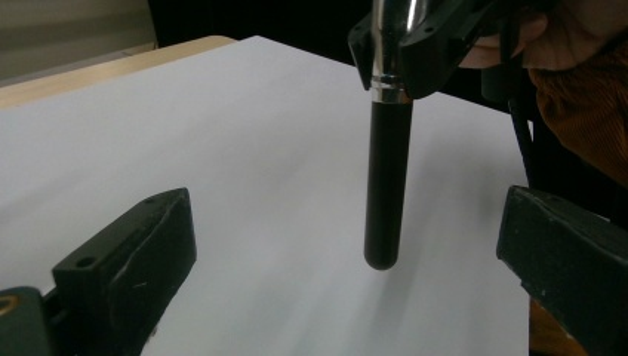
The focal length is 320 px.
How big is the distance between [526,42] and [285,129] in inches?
9.66

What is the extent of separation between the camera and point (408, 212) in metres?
0.286

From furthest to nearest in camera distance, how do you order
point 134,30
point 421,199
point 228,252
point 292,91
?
point 134,30 → point 292,91 → point 421,199 → point 228,252

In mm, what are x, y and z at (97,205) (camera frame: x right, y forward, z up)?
(-166, 243, -21)

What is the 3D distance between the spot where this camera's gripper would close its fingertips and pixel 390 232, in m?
0.038

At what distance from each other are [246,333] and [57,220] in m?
0.163

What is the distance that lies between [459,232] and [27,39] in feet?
5.356

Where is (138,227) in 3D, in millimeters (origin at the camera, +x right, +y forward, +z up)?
(-37, 67, -10)

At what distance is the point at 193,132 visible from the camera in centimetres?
33.7

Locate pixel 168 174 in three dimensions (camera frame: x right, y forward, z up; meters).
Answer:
(-0.129, 0.282, 0.003)

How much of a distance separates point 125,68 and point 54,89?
0.098 metres

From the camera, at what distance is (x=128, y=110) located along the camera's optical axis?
1.160ft

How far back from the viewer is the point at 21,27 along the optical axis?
1180mm

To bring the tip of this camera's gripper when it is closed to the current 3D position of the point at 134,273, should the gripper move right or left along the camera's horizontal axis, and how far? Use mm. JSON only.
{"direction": "left", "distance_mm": 45}

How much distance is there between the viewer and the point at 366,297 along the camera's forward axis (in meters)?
0.214

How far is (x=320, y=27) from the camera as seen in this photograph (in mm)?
1058

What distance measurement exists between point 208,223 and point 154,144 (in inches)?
4.74

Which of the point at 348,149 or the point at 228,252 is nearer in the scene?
the point at 228,252

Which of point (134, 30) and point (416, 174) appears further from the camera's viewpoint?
point (134, 30)

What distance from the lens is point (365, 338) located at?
0.631ft

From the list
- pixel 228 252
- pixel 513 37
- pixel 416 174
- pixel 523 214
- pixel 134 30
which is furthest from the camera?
pixel 134 30

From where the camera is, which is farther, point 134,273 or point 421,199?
point 421,199

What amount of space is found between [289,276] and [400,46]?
163mm

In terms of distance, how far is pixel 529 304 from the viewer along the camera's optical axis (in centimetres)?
22.8

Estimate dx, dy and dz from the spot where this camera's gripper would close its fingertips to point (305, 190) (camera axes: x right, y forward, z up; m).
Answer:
(-0.017, 0.176, -0.004)

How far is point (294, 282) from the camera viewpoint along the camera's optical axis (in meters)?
0.216

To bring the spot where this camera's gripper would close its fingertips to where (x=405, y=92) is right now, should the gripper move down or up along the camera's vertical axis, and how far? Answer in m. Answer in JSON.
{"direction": "up", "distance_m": 0.039}
